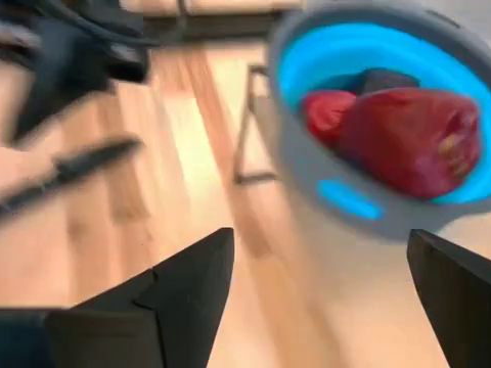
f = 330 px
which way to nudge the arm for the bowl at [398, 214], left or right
Relative to the end effector, the bowl at [398, 214] falls on the right.
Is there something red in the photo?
Yes
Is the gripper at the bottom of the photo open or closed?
Open
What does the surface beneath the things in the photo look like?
It looks like light brown wood with planks in varying shades.
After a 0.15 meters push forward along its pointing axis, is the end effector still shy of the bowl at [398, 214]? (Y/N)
N.
